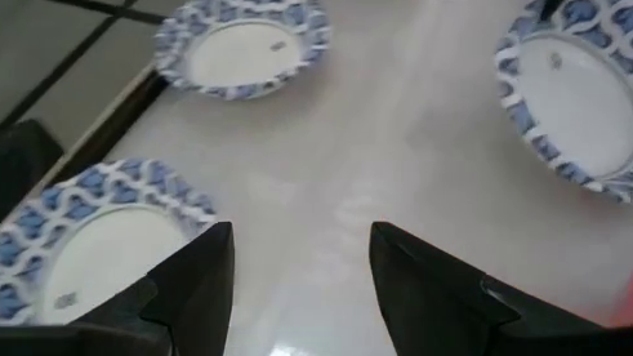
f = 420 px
measured depth of the blue-patterned bowl at [592, 115]: 0.293 metres
fingertip-to-blue-patterned bowl at [592, 115] lateral offset: 0.223 metres to the right
